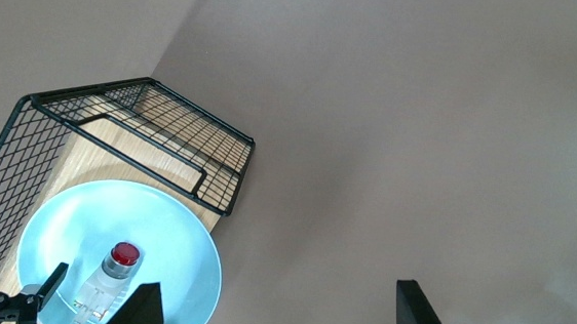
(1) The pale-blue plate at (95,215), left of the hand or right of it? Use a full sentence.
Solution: Relative to my fingers, the pale-blue plate at (95,215) is on my left.
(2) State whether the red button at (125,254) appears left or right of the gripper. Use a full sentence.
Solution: Measured against the claw, the red button at (125,254) lies left.
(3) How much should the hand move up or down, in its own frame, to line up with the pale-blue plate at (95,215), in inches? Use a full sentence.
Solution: The up/down offset of the pale-blue plate at (95,215) from the tool axis, in the tool frame, is 1.2 inches down.
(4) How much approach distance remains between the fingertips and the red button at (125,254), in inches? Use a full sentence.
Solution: The remaining forward travel before the fingers are even with the red button at (125,254) is 7.6 inches.
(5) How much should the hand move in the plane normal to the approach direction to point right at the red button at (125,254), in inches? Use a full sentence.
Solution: The alignment correction needed for the red button at (125,254) in the gripper frame is 6.0 inches left and 2.6 inches down.
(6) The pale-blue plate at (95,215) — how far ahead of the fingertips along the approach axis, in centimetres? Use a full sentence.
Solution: The gripper's remaining advance to be level with the pale-blue plate at (95,215) is 19.6 centimetres.
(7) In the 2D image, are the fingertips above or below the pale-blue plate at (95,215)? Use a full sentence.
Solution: The fingertips appear below the pale-blue plate at (95,215) in the 2D image.
